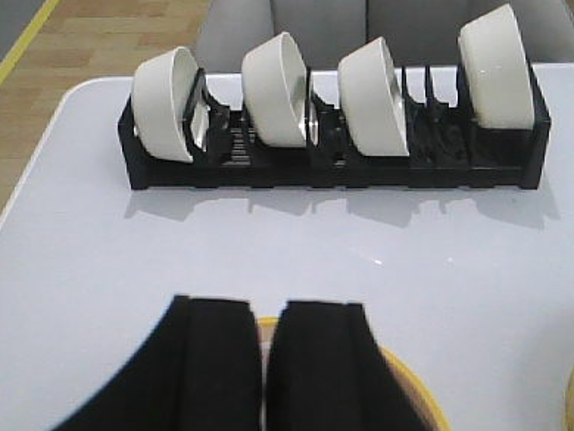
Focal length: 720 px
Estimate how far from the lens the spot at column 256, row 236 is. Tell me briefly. Close to 672mm.
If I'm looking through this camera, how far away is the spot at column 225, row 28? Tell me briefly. Roughly 898mm.
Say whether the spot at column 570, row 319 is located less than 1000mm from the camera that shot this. Yes.
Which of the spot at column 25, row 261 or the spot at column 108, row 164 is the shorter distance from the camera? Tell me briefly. The closer one is the spot at column 25, row 261.
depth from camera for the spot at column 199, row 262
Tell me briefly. Depth: 652mm.
